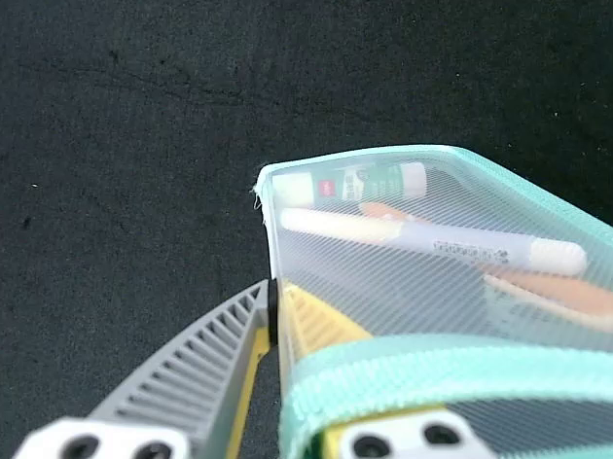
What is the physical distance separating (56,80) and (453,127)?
0.240 meters

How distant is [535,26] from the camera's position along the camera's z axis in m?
0.258

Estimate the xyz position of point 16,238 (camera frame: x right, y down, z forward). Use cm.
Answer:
(-18.0, 0.6, 27.2)

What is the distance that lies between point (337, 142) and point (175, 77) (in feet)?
0.343

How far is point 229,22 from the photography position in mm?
262

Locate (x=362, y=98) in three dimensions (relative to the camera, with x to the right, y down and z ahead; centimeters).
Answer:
(3.3, -7.7, 26.2)

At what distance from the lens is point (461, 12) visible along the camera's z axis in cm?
25.9

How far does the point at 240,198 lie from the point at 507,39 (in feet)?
0.594

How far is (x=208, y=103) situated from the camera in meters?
0.264

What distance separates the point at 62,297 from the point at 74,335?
0.99 inches

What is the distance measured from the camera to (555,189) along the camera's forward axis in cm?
26.2

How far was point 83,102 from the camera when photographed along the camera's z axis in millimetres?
266

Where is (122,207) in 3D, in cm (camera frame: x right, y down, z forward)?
(-11.3, -1.3, 26.9)

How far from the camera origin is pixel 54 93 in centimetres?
26.7

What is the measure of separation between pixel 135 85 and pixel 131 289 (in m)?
0.124

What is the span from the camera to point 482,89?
0.855 ft

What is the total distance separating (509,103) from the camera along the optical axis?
26.1cm
